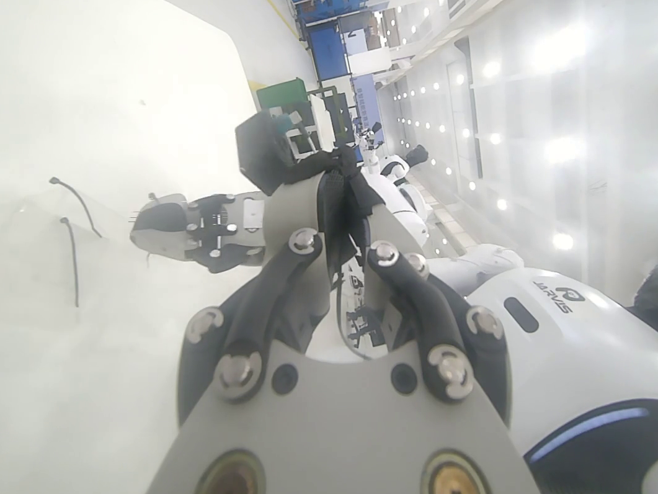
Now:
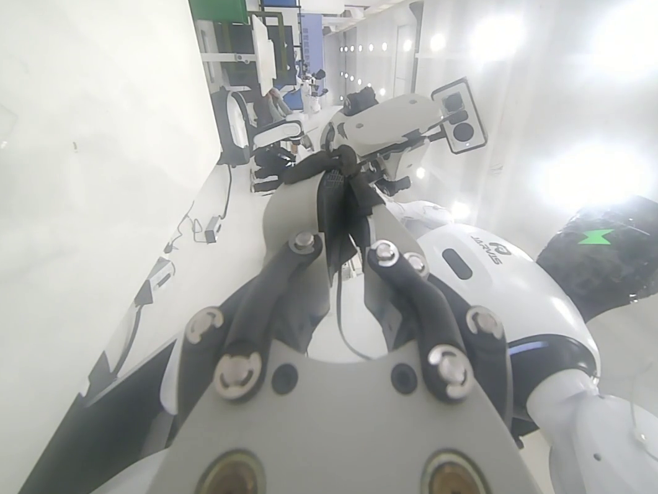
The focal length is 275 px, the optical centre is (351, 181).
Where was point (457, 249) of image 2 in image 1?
[519, 297]
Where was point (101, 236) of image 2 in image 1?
[201, 306]
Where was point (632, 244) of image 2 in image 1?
out of view
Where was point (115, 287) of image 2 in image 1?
hidden
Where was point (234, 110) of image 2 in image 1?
hidden
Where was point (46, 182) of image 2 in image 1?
[167, 269]
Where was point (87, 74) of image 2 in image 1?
[190, 186]
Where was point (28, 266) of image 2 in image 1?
[157, 333]
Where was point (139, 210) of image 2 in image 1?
[228, 281]
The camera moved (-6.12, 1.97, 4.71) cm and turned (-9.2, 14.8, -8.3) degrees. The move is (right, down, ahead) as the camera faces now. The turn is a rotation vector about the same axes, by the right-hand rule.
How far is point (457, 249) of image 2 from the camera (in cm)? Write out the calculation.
In image 1: (519, 297)
Lens distortion: small
Corrected for the turn = (519, 297) rotated by (9.2, -14.8, 8.3) degrees = (415, 254)
Shift in x = 415 - 457 = -42 px
Pixels from centre = 415 - 351 = 64 px
Depth = (focal length * move right - pixels from centre * move ahead) / shift = (275 * (-6.12) - 64 * 4.71) / (-42) = (-1683 - 301.44) / (-42) = -1984.44 / (-42) = 47.2 cm
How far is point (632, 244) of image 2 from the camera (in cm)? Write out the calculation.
In image 1: out of view, so can't triangulate
Depth by eye ~ 47.8 cm
